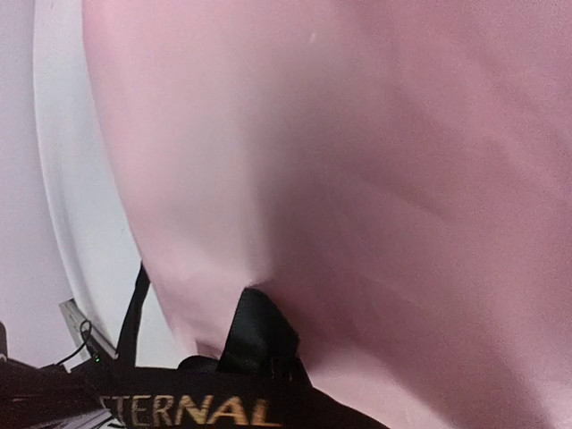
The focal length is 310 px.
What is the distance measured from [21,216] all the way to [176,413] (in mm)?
566

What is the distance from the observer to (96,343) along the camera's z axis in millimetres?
426

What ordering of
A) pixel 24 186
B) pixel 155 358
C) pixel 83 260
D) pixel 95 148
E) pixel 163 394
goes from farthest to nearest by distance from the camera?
pixel 24 186 → pixel 83 260 → pixel 155 358 → pixel 95 148 → pixel 163 394

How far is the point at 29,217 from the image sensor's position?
17.00 inches

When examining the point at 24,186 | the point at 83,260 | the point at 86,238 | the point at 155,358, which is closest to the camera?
the point at 155,358

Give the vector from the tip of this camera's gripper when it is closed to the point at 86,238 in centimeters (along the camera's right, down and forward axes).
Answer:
(-23.6, -2.3, 22.8)

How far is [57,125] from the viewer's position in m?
0.310

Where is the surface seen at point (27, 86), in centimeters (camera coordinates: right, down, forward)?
(-45.5, -23.2, 39.1)

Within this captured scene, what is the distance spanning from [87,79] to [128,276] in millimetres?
186

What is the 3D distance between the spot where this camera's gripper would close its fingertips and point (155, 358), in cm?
25.5

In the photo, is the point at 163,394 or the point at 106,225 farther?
the point at 106,225

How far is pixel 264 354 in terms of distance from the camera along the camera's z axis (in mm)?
94

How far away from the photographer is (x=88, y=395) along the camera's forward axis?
8.1cm

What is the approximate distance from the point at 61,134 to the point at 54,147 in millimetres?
50

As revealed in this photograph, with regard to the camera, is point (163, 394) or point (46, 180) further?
point (46, 180)

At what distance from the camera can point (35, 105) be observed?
16.03 inches

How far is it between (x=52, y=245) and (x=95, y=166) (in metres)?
0.362

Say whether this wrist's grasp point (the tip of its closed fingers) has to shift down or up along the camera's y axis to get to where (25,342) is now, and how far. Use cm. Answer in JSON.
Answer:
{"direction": "down", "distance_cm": 20.2}

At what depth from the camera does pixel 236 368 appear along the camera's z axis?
10.0 centimetres

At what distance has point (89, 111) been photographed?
22.8 cm

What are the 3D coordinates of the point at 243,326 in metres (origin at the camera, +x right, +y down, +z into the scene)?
(-0.012, 0.038, 0.099)

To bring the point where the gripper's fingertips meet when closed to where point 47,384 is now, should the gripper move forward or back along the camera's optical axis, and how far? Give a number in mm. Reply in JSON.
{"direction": "back", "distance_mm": 19}

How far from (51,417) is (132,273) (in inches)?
7.44

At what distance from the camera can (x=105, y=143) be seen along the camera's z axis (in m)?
0.209

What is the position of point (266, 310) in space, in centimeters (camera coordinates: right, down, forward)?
(-0.4, 3.1, 9.8)

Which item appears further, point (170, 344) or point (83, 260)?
point (83, 260)

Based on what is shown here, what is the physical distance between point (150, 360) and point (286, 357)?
283mm
